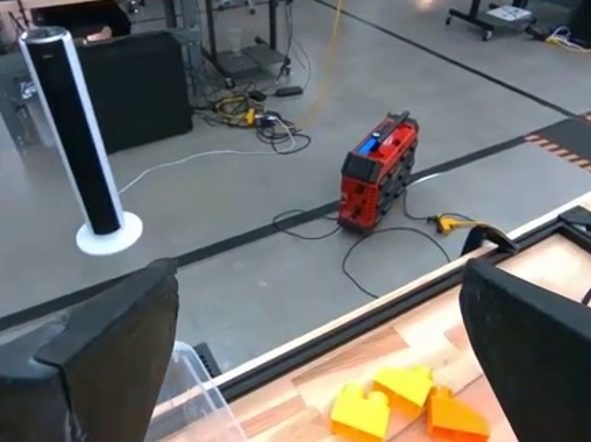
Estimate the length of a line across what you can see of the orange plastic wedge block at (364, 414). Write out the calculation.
True size ≈ 6.4 cm
Edges: (334, 407), (388, 420)
Size in pixels = √((388 − 334)² + (420 − 407)²) = 56 px
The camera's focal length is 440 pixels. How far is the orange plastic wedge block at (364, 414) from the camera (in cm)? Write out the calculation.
Distance from the camera = focal length × true size ÷ size in pixels = 440 × 6.4 ÷ 56 = 50.3 cm
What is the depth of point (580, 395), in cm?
6.8
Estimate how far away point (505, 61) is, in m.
3.726
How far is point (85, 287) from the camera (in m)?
1.821
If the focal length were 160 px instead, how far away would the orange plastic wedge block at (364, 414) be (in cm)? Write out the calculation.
Distance from the camera = focal length × true size ÷ size in pixels = 160 × 6.4 ÷ 56 = 18.3 cm
